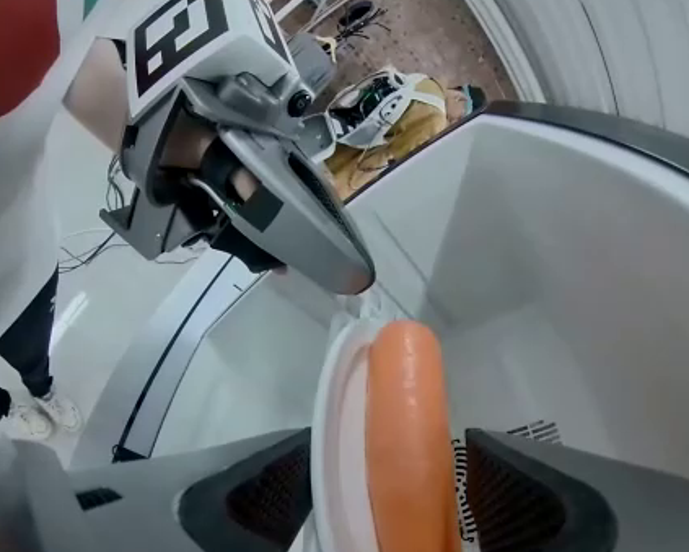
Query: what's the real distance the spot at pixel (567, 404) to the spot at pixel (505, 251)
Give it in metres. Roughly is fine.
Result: 0.15 metres.
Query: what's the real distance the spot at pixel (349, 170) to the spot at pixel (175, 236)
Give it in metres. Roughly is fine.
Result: 1.16 metres.
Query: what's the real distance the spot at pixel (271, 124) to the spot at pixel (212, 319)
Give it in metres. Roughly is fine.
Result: 0.38 metres.
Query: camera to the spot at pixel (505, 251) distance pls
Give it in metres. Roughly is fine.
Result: 0.19 metres.
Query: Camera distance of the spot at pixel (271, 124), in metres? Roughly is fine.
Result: 0.14 metres.
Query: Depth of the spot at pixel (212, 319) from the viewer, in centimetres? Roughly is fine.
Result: 42 centimetres.
